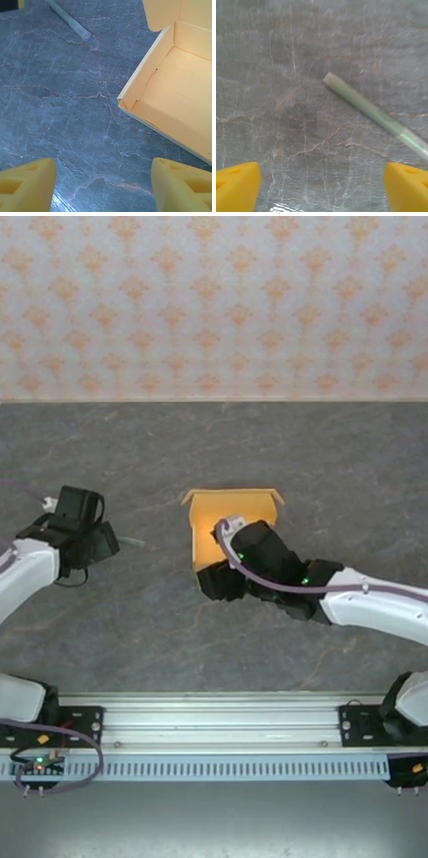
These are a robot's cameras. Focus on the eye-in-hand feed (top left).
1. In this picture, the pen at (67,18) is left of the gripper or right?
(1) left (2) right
(1) left
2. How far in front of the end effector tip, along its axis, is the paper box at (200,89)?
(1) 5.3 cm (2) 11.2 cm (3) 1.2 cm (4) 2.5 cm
(2) 11.2 cm
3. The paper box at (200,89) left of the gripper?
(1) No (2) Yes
(1) No
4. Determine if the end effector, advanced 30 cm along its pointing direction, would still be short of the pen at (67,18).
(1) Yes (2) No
(2) No
